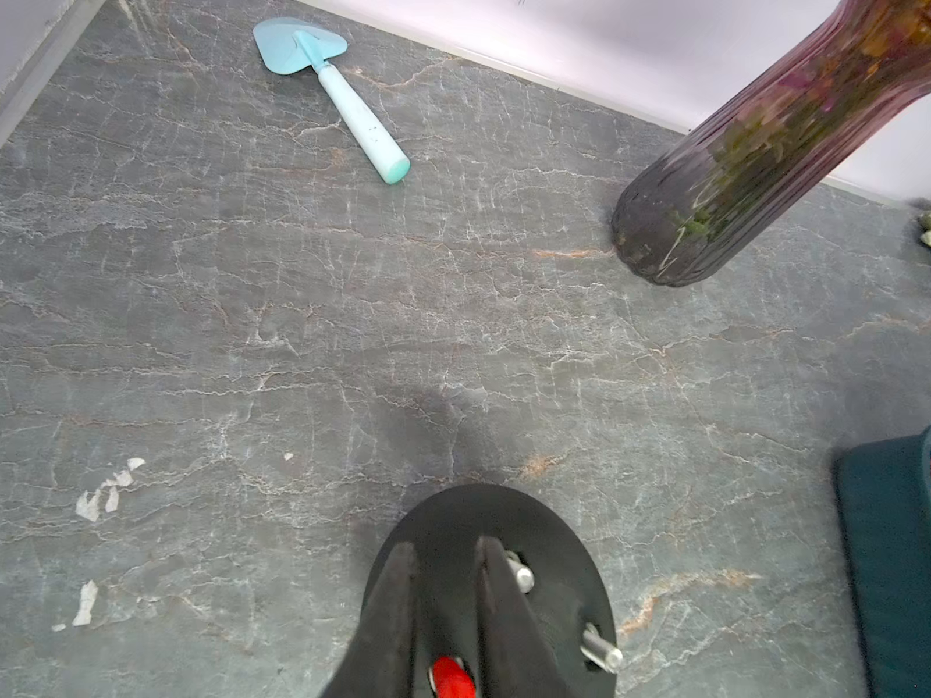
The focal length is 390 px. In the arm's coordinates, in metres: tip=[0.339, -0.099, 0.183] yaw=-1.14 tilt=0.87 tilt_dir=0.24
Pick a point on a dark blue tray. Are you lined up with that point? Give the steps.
Dark blue tray: pixel (905, 590)
Where the gripper would land if lowered vertically: (378, 532)
Error right in the image ≈ 0.354 m
Error up in the image ≈ -0.036 m
Image right, in the arm's axes = (cos(yaw), sin(yaw)) = (cos(-1.14), sin(-1.14)) = (0.418, -0.909)
Image up, in the arm's axes = (-sin(yaw), cos(yaw)) = (0.909, 0.418)
Move = error right * image right + error up * image up = 0.354 * (0.418, -0.909) + (-0.036) * (0.909, 0.418) = (0.115, -0.337) m
Target = tip + move = (0.339, -0.099) + (0.115, -0.337) = (0.454, -0.436) m
Length of the move = sqrt(0.115^2 + (-0.337)^2) = 0.356 m
Lined up (within 0.02 m)? 0.356 >= 0.02, so no
